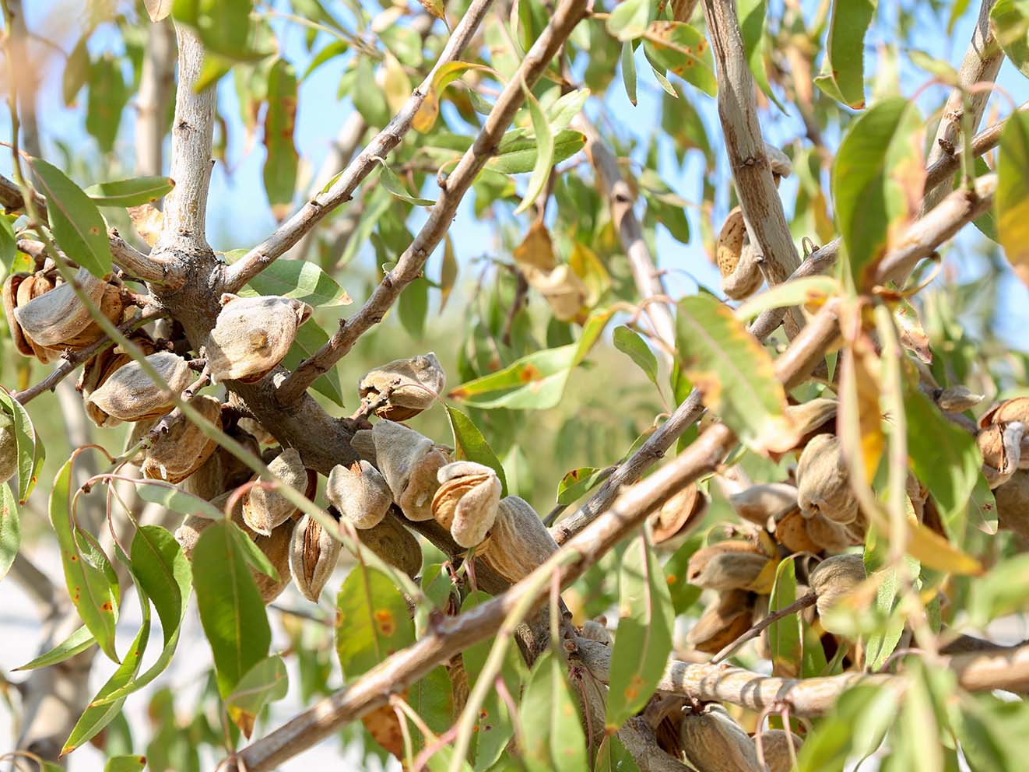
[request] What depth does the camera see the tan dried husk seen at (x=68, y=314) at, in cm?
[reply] 58.5 centimetres
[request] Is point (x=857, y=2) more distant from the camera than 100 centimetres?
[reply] no
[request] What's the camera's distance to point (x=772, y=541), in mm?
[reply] 741 millimetres
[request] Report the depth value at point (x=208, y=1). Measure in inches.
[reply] 17.3 inches
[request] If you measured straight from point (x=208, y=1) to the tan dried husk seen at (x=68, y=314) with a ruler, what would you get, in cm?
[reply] 18.1 centimetres
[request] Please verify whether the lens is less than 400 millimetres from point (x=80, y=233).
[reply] no
